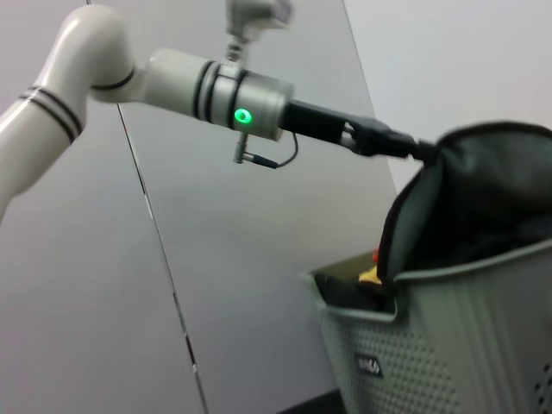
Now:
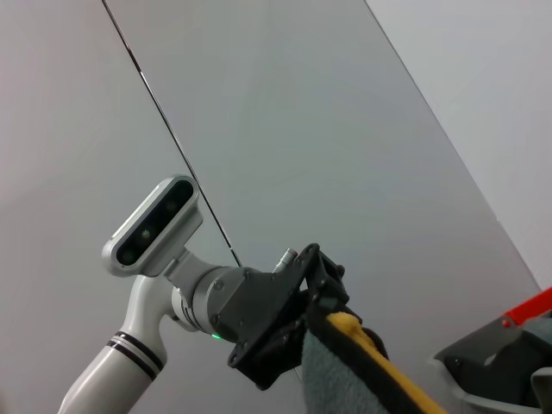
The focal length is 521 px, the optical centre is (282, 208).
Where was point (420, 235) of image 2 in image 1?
[318, 167]
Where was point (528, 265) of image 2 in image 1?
hidden
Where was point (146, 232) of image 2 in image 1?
moved
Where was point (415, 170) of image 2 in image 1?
[328, 105]
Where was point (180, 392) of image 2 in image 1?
[43, 266]
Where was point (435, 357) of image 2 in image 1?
[309, 272]
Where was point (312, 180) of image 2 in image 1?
hidden
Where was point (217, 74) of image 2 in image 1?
out of view
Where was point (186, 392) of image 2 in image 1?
[50, 267]
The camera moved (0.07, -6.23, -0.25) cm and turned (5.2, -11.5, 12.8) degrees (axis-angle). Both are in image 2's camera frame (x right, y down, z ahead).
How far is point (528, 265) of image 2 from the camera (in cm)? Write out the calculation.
In image 1: hidden, so can't triangulate
Estimated depth ≈ 81.2 cm
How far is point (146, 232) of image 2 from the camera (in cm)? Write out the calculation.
In image 1: it moved, so can't triangulate
Estimated depth ≈ 33.6 cm
